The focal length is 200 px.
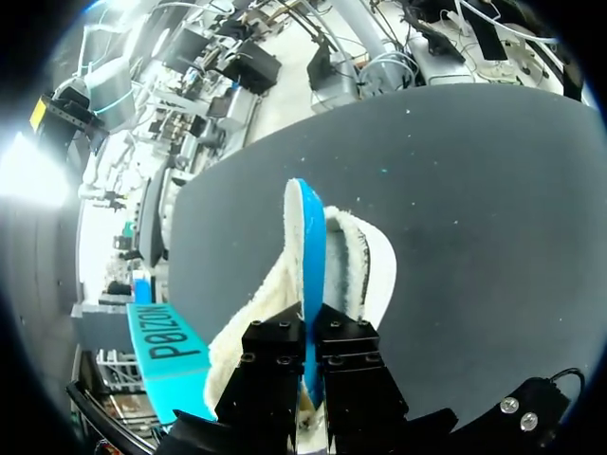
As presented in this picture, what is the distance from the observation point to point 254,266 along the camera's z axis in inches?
9.65

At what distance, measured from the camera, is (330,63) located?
2.503 feet

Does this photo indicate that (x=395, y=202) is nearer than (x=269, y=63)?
Yes

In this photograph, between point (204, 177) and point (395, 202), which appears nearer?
point (395, 202)

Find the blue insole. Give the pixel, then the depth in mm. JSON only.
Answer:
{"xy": [309, 237], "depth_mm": 95}

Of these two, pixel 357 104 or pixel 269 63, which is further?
pixel 269 63

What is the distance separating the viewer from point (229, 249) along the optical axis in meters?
0.290

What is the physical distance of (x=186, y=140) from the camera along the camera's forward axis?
7.807 feet

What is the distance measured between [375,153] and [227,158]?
293 millimetres

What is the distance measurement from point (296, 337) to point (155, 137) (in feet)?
12.782

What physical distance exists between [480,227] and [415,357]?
11.0cm

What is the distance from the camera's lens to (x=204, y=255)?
0.347 metres

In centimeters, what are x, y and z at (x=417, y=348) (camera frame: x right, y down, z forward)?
(8.5, 9.0, 12.1)

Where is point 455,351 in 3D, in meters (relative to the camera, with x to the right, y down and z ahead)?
(0.111, 0.089, 0.101)

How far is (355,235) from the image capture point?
11.7 cm

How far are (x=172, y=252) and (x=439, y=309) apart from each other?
25.68 inches

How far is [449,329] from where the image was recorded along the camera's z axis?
0.109 metres

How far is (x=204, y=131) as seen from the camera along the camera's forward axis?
1.795 m
